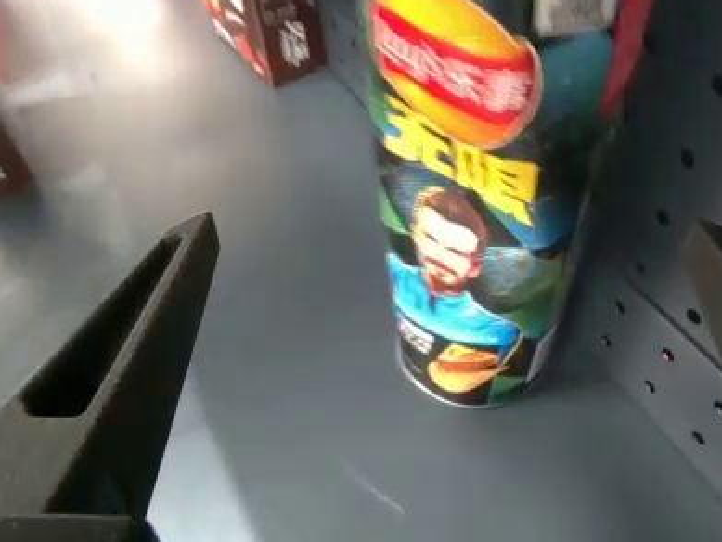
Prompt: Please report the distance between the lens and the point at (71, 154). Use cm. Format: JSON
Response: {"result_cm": 40.9}

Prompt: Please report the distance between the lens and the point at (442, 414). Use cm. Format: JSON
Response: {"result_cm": 27.6}

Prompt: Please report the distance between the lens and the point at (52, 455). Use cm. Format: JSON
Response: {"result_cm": 7.4}

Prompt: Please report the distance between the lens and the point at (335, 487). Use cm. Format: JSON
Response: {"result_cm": 26.0}

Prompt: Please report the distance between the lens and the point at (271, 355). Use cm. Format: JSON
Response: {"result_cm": 30.2}

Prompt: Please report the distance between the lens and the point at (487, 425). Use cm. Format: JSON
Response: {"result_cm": 27.1}

